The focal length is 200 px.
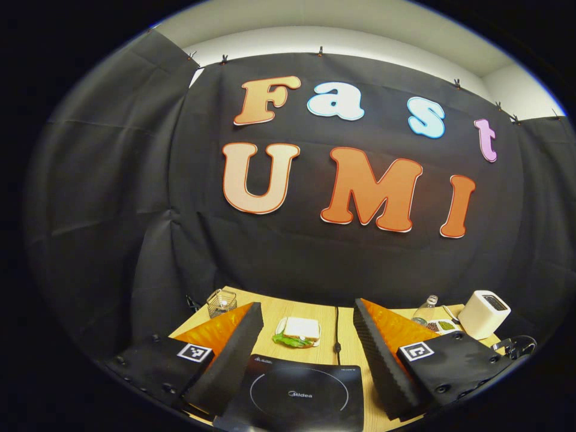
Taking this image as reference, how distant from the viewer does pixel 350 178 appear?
63.1cm

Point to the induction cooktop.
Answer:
(296, 396)

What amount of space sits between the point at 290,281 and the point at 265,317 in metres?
0.21

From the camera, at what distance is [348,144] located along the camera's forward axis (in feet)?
2.01

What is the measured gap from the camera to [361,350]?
1.308 ft

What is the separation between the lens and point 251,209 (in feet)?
2.40

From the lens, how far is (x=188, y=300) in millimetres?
781

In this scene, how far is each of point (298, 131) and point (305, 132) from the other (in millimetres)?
29

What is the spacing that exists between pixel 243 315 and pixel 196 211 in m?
0.77

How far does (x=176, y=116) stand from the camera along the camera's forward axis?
2.228 feet

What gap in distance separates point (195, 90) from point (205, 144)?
15.15 inches

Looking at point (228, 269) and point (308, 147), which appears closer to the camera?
point (308, 147)

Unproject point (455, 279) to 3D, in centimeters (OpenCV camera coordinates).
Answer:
(77.0, 33.9, 58.6)

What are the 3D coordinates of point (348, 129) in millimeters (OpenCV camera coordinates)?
(213, -359, 605)

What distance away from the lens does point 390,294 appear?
658mm

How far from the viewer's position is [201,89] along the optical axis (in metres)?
0.68

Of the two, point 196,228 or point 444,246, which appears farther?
point 196,228
